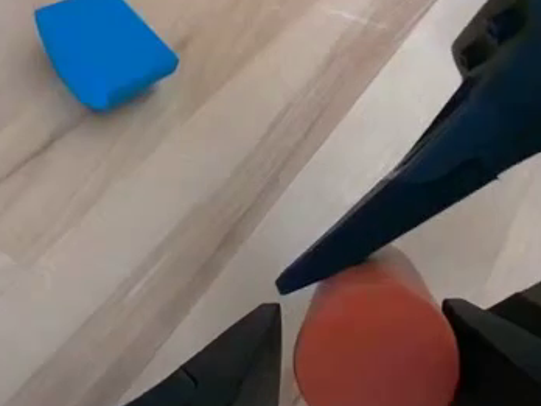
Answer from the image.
<question>distance from camera to the spot at pixel (191, 5) in centimeters? No need to be exact. Just the number.</question>
<answer>23</answer>
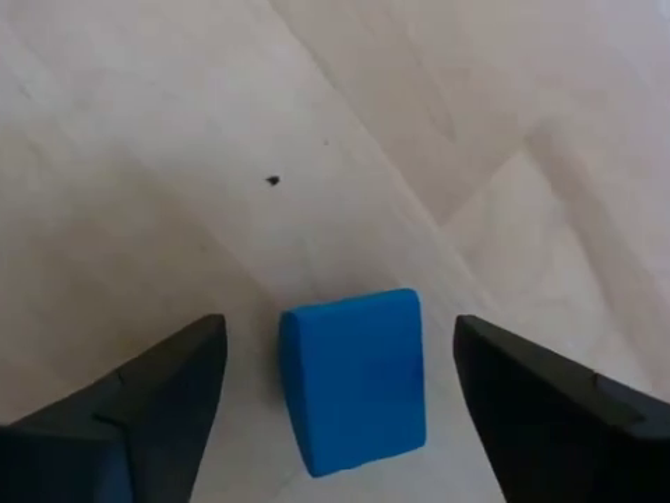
<question>distance from camera to the spot at pixel (392, 44) in centimeters? No need to be exact. Just the number.</question>
<answer>12</answer>
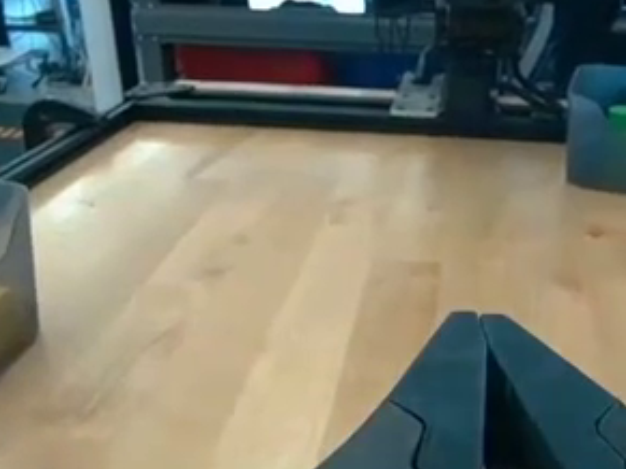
<question>distance from camera to the spot at pixel (381, 242) in centimeters? No need to be exact. Just the number.</question>
<answer>50</answer>
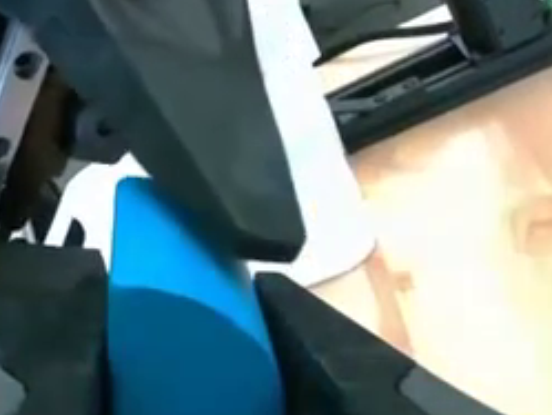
<question>distance from camera to the spot at pixel (460, 218) in centimeters? No need to be exact. Just the number.</question>
<answer>43</answer>
